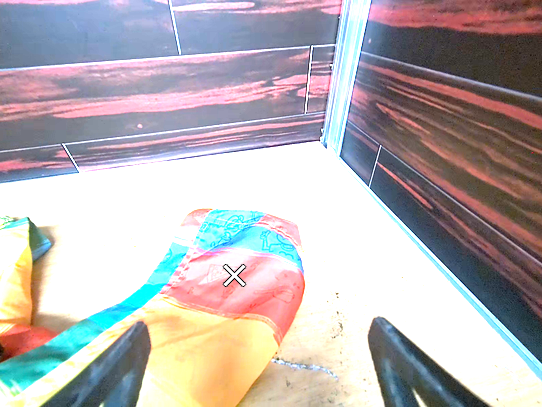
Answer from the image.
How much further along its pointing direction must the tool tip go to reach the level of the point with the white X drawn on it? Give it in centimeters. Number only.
9.7
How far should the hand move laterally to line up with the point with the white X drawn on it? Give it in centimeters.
1.8 to the left
